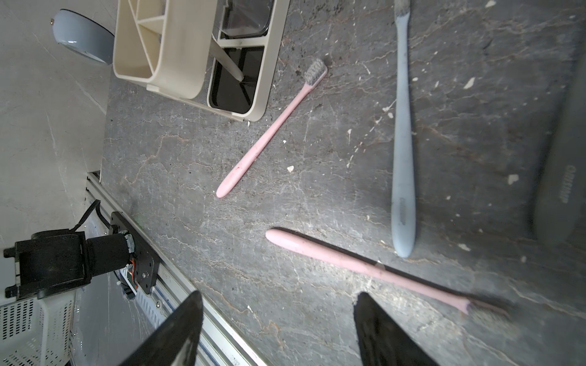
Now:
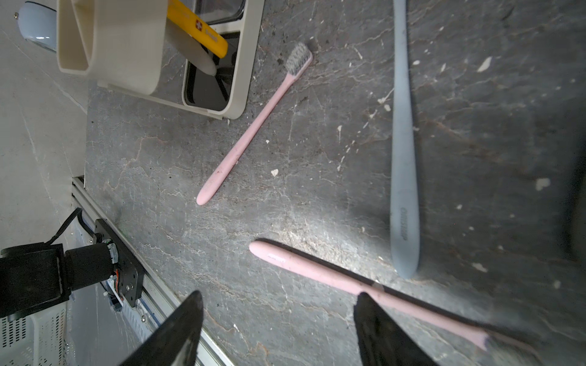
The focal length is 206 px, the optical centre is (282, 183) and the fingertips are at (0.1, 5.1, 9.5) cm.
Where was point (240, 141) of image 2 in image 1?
[260, 141]
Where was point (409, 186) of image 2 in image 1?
[407, 180]
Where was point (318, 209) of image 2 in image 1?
[329, 200]
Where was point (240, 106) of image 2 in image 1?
[260, 110]
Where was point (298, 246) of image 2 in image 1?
[310, 233]
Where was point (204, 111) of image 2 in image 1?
[228, 113]
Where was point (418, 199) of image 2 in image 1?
[415, 191]
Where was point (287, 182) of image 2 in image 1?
[301, 177]
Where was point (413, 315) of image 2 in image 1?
[409, 288]
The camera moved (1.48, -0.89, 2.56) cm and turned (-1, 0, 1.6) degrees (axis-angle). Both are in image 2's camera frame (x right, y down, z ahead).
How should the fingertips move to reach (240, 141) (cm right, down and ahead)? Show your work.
Same point in image 1: (260, 141)
Lens distortion: small
Corrected for the turn = (260, 141) rotated by (1, 0, -1.6) degrees = (259, 138)
Parallax in x = 259 - 240 = 19 px
Pixels from centre = 259 - 282 = -23 px
Depth = (focal length * move right - pixels from centre * move ahead) / parallax = (206 * 1.48 - (-23) * 2.56) / 19 = (304.88 - (-58.88)) / 19 = 363.76 / 19 = 19.1 cm
Right of the camera: about -3.9 cm
Down from the camera: about -3.6 cm
Offset = (right, down, depth) - fingertips = (-3.9, -3.6, 19.1) - (0.1, 5.1, 9.5) = (-4.0, -8.7, 9.6) cm
Would closing now pinch that exact spot? no
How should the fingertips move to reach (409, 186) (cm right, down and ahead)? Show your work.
Same point in image 1: (407, 180)
Lens distortion: small
Corrected for the turn = (407, 180) rotated by (1, 0, -1.6) degrees = (407, 173)
Parallax in y = 173 - 186 = -13 px
Pixels from centre = 173 - 183 = -10 px
Depth = (focal length * move down - pixels from centre * move ahead) / parallax = (206 * (-0.89) - (-10) * 2.56) / (-13) = (-183.34 - (-25.6)) / (-13) = -157.74 / (-13) = 12.1 cm
Right of the camera = (x - centre x) * depth / focal length = (409 - 282) * 12.1 / 206 = 7.5 cm
Down from the camera = (y - centre y) * depth / focal length = (186 - 183) * 12.1 / 206 = 0.2 cm
Offset = (right, down, depth) - fingertips = (7.5, 0.2, 12.1) - (0.1, 5.1, 9.5) = (7.4, -4.9, 2.6) cm
Would closing now pinch that exact spot? no
